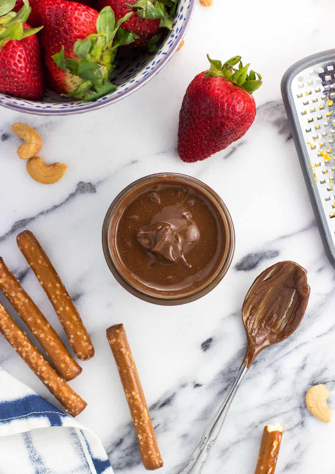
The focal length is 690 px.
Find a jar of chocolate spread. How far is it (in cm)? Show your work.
Location: (168, 238)
Endpoints: (113, 201), (223, 276)
Span in pixels = √((223 - 113)² + (276 - 201)²) = 133 px
Physical span ≈ 7.0 cm
Distance = focal length × physical span / span in pixels = 690 × 7.0 / 133 = 36.3 cm
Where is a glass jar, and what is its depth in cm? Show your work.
Location: (117, 259)
Endpoints: (104, 222), (232, 258)
Span in pixels = √((232 - 104)² + (258 - 222)²) = 133 px
Physical span ≈ 7.0 cm
Distance = focal length × physical span / span in pixels = 690 × 7.0 / 133 = 36.3 cm
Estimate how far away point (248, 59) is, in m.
0.391
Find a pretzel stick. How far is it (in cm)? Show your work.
Location: (134, 396)
Endpoints: (114, 325), (155, 468)
Span in pixels = √((155 - 114)² + (468 - 325)²) = 149 px
Physical span ≈ 8.3 cm
Distance = focal length × physical span / span in pixels = 690 × 8.3 / 149 = 38.4 cm
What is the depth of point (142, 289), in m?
0.362
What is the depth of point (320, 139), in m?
0.389
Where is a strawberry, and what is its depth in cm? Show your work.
Location: (216, 109)
Endpoints: (185, 160), (248, 64)
Span in pixels = √((248 - 185)² + (160 - 64)²) = 115 px
Physical span ≈ 5.8 cm
Distance = focal length × physical span / span in pixels = 690 × 5.8 / 115 = 34.8 cm
